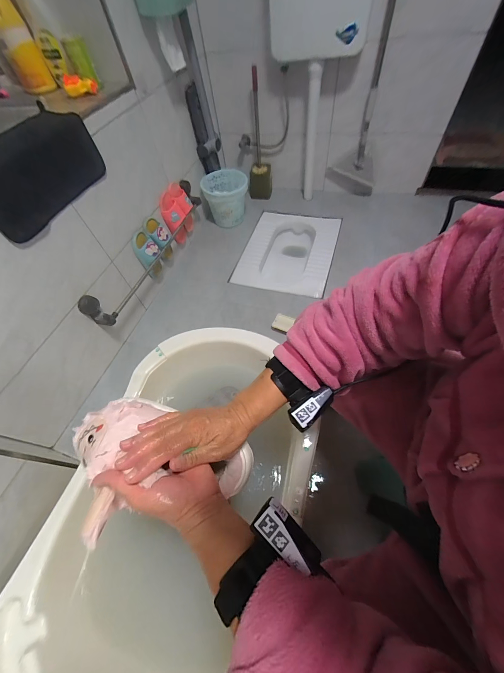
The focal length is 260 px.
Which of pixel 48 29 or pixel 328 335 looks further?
pixel 48 29

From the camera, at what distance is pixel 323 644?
0.187 meters

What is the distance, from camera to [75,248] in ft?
2.474

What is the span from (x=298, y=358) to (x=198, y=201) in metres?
1.079

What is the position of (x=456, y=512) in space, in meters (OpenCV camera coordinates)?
(0.167, 0.143, 0.211)

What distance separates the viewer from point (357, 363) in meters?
0.343

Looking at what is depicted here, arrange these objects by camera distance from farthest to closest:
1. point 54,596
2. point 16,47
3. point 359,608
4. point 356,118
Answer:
point 356,118, point 16,47, point 54,596, point 359,608

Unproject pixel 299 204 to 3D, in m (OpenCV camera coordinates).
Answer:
(0.260, -0.714, 1.407)

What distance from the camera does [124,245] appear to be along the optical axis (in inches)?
37.32

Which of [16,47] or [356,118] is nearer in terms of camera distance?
[16,47]

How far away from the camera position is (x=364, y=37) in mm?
922

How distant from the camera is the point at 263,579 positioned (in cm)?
22.1

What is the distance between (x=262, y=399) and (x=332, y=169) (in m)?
1.427

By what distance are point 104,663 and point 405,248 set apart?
5.424 ft

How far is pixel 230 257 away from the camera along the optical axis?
50.16 inches

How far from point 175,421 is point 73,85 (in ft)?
3.544

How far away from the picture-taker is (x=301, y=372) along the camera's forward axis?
351 millimetres

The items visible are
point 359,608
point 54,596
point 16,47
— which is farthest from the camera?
point 16,47

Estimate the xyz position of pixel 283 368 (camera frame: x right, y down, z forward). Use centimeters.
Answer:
(4.4, 4.4, 36.3)

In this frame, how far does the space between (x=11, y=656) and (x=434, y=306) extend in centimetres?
82.9

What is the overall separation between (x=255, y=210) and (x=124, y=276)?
2.569 feet

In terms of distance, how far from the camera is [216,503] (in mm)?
290

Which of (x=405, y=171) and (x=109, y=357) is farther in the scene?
(x=405, y=171)
